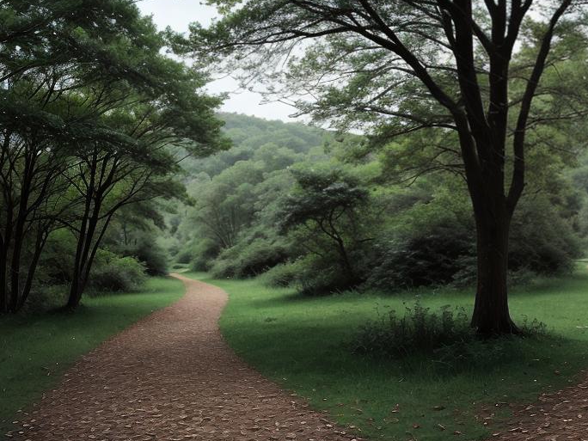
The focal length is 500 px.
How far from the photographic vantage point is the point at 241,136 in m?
77.5

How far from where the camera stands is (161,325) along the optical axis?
14268mm

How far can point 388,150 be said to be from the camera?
15.2 meters

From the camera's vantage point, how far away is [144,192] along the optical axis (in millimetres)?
17977

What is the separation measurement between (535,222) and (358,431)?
1912 cm

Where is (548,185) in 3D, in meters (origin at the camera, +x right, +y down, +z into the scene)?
(12.20, -1.68, 23.15)

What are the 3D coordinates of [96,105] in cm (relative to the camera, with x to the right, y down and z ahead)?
(-559, -330, 1486)

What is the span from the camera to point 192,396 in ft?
23.6

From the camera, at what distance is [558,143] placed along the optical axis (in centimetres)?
1672

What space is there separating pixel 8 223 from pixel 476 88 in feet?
43.2

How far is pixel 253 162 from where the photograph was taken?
6008cm

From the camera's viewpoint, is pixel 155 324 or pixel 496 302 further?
pixel 155 324

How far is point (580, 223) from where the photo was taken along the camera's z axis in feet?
141

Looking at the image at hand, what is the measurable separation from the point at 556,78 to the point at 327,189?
9517 mm

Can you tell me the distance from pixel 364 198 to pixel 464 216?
15.4 ft

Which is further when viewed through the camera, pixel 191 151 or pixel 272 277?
pixel 272 277

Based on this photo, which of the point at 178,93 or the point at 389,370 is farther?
the point at 178,93

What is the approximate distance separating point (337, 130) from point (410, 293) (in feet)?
33.1

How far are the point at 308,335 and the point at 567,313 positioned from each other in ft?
24.2

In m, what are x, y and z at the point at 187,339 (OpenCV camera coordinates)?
(-2.44, 2.78, 11.94)

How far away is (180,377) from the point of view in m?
8.27

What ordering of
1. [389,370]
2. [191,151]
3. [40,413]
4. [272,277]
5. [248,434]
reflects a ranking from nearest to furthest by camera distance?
[248,434] → [40,413] → [389,370] → [191,151] → [272,277]

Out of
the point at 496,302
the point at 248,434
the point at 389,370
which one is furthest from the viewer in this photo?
the point at 496,302
